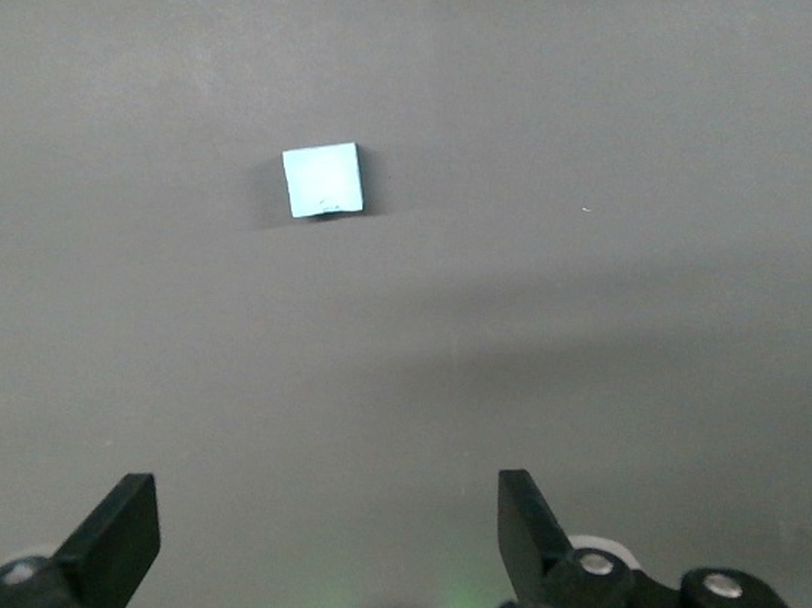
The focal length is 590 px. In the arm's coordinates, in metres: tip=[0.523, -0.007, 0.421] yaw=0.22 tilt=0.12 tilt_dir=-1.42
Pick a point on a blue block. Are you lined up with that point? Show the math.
Blue block: at (320, 172)
Going straight down, the gripper lands at: (360, 260)
Offset right in the image ≈ -0.031 m
Offset up in the image ≈ 0.087 m
Image right, in the arm's axes = (cos(yaw), sin(yaw)) = (cos(0.22), sin(0.22)) = (0.976, 0.218)
Image up, in the arm's axes = (-sin(yaw), cos(yaw)) = (-0.218, 0.976)
Move = offset right * image right + offset up * image up = -0.031 * (0.976, 0.218) + 0.087 * (-0.218, 0.976) = (-0.049, 0.078) m
Goal = tip + move = (0.523, -0.007) + (-0.049, 0.078) = (0.474, 0.071) m
Length of the move = sqrt((-0.049)^2 + 0.078^2) = 0.092 m
Lined up (within 0.02 m)? 0.092 >= 0.02, so no
